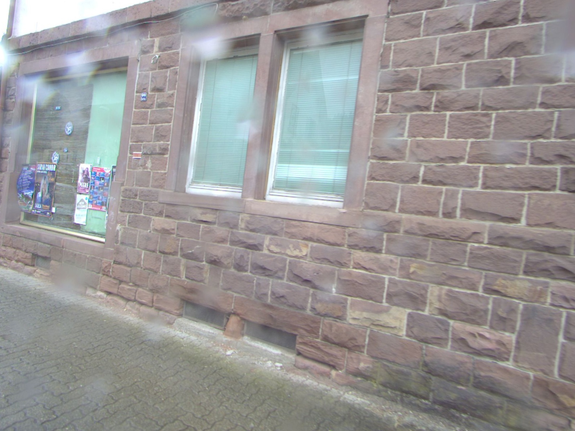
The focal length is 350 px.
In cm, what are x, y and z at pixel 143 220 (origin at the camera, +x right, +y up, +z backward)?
(-173, -6, -417)

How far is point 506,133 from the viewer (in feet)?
8.60

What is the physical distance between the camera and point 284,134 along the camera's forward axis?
3.71 metres

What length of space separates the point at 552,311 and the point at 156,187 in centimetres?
380

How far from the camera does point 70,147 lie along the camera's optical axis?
5.33 meters

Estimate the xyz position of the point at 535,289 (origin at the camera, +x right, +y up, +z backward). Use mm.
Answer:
(1641, -475, -2443)

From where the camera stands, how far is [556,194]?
248 cm

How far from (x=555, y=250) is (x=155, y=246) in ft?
11.9

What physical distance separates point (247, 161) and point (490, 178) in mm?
2290

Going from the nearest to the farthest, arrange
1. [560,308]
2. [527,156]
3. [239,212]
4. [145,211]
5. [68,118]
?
[560,308] < [527,156] < [239,212] < [145,211] < [68,118]

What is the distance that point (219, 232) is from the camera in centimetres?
366

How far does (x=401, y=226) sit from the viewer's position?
2872 millimetres

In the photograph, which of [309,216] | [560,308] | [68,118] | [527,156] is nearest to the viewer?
[560,308]

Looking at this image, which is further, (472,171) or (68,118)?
(68,118)

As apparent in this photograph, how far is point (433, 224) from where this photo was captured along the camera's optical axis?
2.75 meters

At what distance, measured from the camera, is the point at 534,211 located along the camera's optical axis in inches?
98.6

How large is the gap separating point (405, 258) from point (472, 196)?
65cm

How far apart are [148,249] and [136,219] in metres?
0.41

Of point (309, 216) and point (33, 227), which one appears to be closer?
point (309, 216)

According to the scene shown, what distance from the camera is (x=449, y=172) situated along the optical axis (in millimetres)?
2754

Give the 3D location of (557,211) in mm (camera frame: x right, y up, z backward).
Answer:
(1784, 25, -2462)

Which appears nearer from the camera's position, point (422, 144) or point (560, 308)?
point (560, 308)

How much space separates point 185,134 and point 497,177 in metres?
3.09
